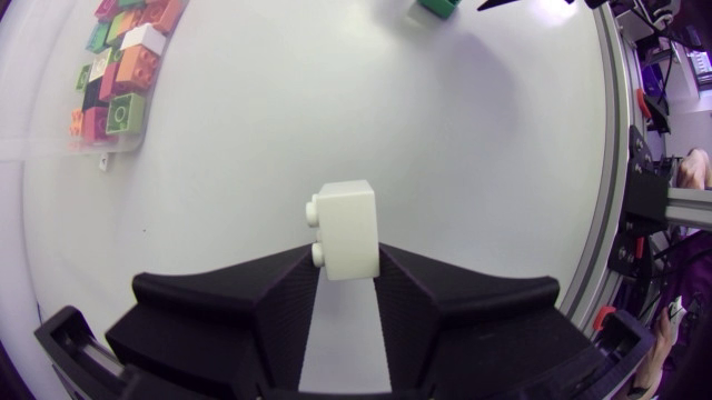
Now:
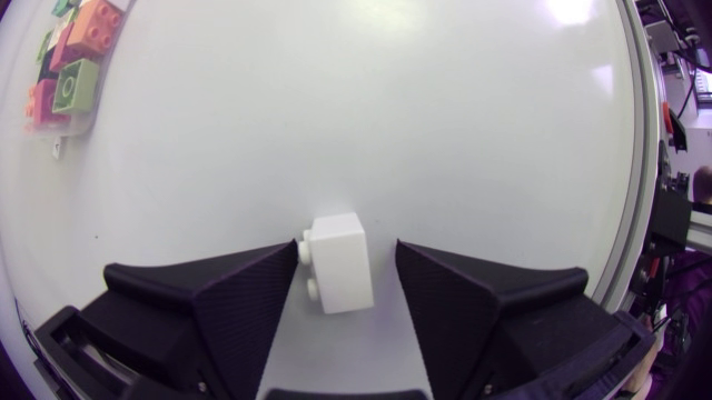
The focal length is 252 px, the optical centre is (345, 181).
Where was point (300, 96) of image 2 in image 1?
[301, 122]
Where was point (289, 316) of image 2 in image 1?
hidden
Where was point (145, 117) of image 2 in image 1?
[190, 138]
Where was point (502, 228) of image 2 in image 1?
[458, 208]
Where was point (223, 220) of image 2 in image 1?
[251, 208]
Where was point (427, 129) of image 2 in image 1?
[389, 138]
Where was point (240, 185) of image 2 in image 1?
[264, 183]
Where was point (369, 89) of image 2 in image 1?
[347, 114]
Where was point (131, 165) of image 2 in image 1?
[180, 173]
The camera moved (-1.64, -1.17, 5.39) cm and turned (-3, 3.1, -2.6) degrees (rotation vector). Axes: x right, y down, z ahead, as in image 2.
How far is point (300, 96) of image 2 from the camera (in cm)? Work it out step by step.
Match in image 1: (301, 122)
Lens distortion: small
Without the rotation = (301, 122) rotated by (3, -3.1, 2.6) degrees = (289, 105)
Disparity in x = 289 - 300 = -11 px
Pixels from centre = 289 - 345 = -56 px
Depth = (focal length * move right - pixels from centre * move ahead) / disparity = (252 * (-1.64) - (-56) * 5.39) / (-11) = (-413.28 - (-301.84)) / (-11) = -111.44 / (-11) = 10.1 cm
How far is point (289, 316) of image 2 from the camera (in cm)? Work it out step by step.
Match in image 1: hidden, so can't triangulate
Depth ~ 11.6 cm
